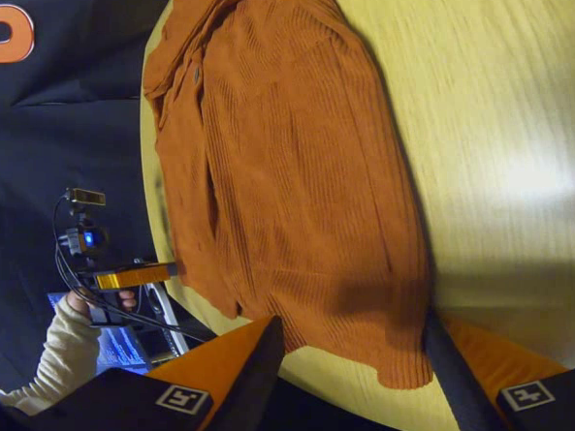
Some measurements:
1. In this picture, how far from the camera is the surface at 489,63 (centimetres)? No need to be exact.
Around 9 centimetres.
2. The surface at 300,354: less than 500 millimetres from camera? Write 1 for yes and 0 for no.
1
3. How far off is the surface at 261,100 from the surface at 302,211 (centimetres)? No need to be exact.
I'd say 10 centimetres.
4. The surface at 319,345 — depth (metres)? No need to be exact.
The camera is 0.21 metres from the surface at 319,345.
